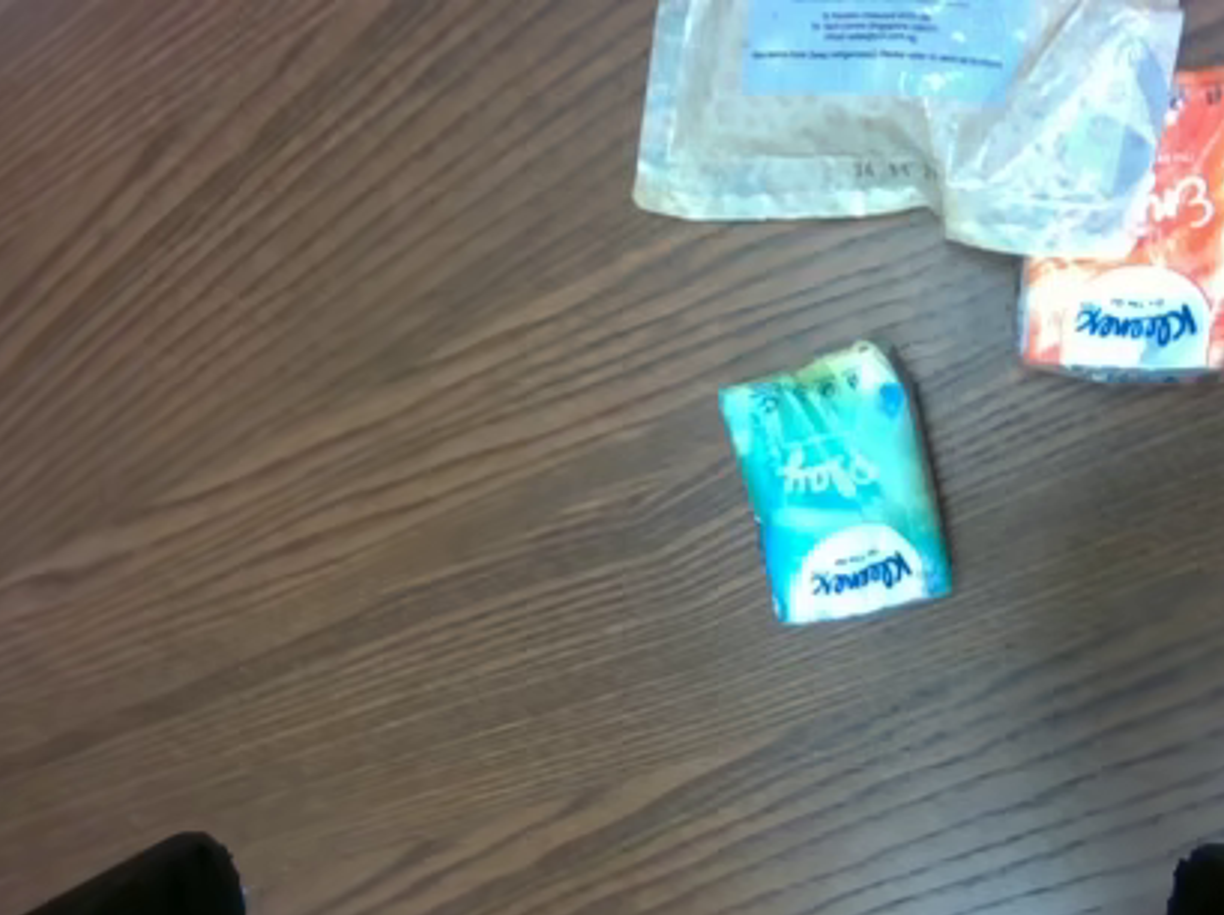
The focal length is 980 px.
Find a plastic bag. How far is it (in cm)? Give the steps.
Pixel: (833, 106)
Endpoints: (644, 127), (1159, 127)
Size in pixels = 1159 - 644 = 515 px
True size ≈ 14.7 cm
Depth = focal length × true size / size in pixels = 980 × 14.7 / 515 = 28.0 cm
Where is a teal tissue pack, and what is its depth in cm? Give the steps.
Pixel: (827, 444)
Endpoints: (806, 366), (872, 611)
Size in pixels = √((872 - 806)² + (611 - 366)²) = 254 px
True size ≈ 7.2 cm
Depth = focal length × true size / size in pixels = 980 × 7.2 / 254 = 27.8 cm
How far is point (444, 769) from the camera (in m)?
0.362
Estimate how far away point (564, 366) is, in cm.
32.4
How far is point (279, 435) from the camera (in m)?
0.361
